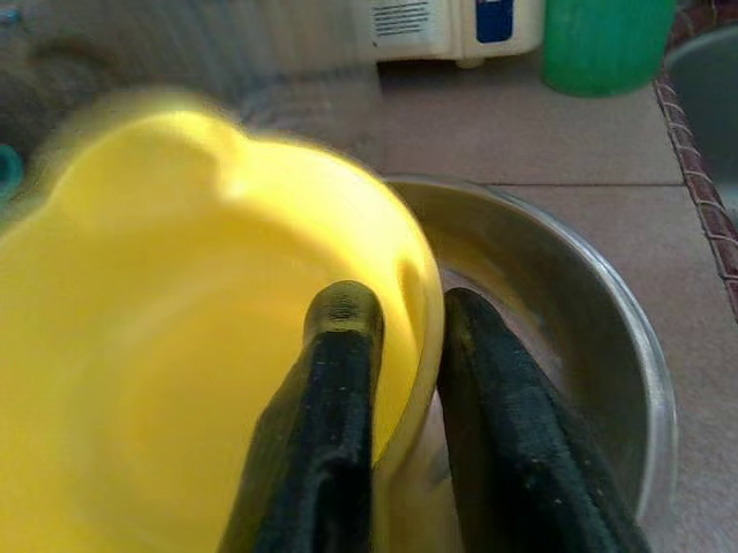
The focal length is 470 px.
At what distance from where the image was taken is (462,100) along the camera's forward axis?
27.3 centimetres

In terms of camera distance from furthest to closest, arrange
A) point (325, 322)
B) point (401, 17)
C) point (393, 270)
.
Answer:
point (401, 17)
point (393, 270)
point (325, 322)

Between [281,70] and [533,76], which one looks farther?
[533,76]

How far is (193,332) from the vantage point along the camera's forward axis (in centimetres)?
14.7

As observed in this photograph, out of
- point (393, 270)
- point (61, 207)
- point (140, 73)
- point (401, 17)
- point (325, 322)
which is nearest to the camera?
point (325, 322)

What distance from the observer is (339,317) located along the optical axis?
0.283 feet

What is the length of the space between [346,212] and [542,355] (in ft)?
0.257

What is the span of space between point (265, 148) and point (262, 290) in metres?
0.044

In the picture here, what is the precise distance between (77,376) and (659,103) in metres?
0.286

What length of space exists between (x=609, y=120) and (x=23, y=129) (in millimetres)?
259

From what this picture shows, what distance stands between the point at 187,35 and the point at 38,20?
48mm

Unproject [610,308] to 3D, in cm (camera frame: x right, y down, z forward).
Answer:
(6.6, 0.8, 12.6)

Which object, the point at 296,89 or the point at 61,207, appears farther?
the point at 296,89

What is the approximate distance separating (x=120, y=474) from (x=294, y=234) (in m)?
0.084

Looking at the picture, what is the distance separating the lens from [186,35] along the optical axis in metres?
0.160

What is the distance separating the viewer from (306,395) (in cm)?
6.5

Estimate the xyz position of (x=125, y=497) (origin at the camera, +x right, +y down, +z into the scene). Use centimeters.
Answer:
(-6.8, 6.0, 12.7)

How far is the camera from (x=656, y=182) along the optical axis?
200 mm

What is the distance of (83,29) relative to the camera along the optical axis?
0.530 ft

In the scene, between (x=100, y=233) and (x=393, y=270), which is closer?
(x=393, y=270)

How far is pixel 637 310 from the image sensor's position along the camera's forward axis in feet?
0.405

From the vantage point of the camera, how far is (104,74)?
17.1 cm

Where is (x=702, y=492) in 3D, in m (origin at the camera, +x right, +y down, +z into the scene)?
(0.086, 0.055, 0.118)
